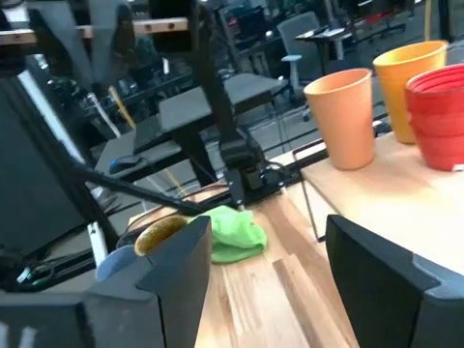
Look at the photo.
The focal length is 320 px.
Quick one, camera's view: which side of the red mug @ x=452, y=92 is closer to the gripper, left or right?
left
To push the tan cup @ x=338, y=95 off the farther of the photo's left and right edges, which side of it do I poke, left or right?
right
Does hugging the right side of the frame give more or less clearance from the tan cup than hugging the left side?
less
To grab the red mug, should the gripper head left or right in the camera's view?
right
